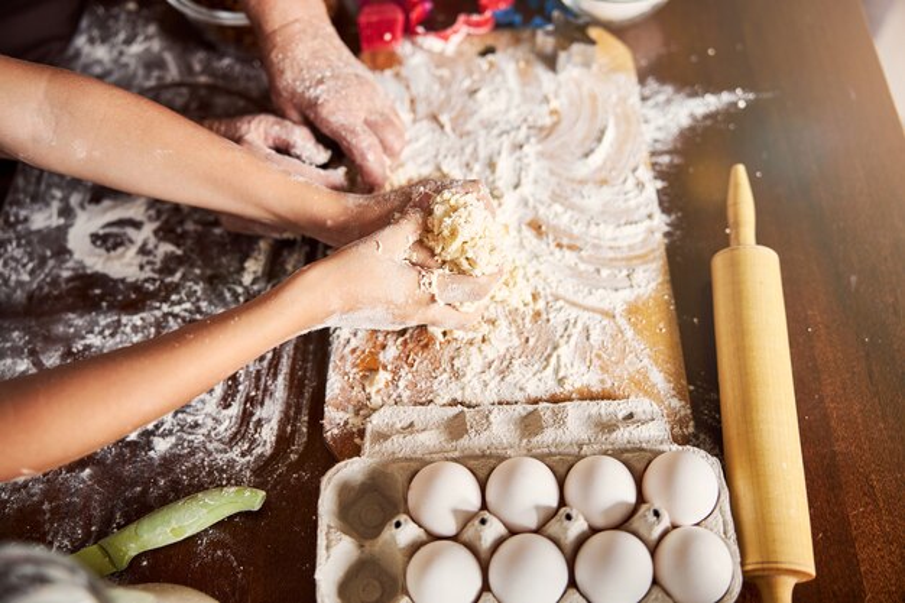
camera range to the egg carton lid at pixel (x=515, y=430) - 81.0 cm
depth of the white egg at pixel (x=444, y=498) - 75.0 cm
the egg carton lid at pixel (x=515, y=430) span - 22.2 cm
the crumbly dough at pixel (x=464, y=234) width - 5.1 cm
width of the white egg at pixel (x=444, y=498) in scene - 4.8 cm
distance from camera to the crumbly dough at pixel (x=464, y=234) - 80.9 cm
